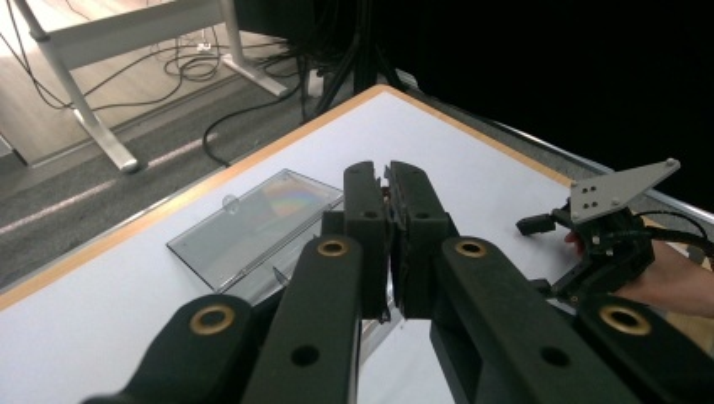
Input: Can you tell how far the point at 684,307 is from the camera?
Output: About 0.338 meters from the camera.
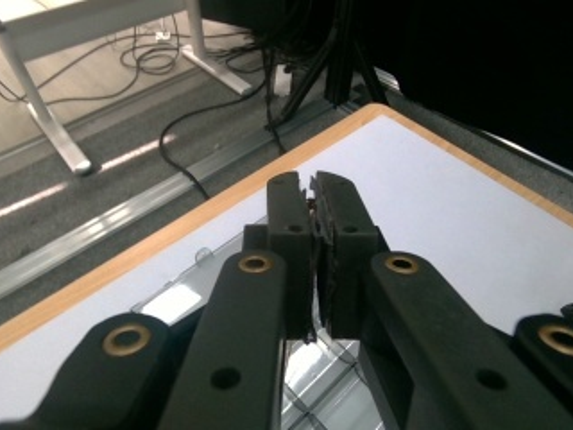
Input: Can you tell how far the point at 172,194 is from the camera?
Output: About 1.347 meters from the camera.
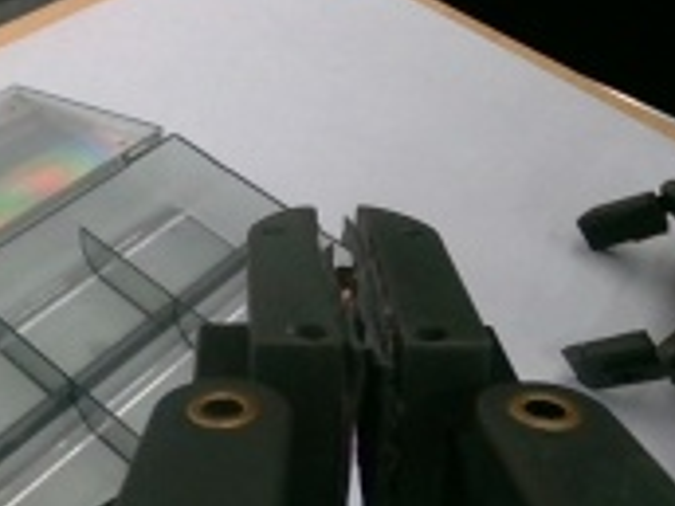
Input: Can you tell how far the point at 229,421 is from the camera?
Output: About 0.075 meters from the camera.
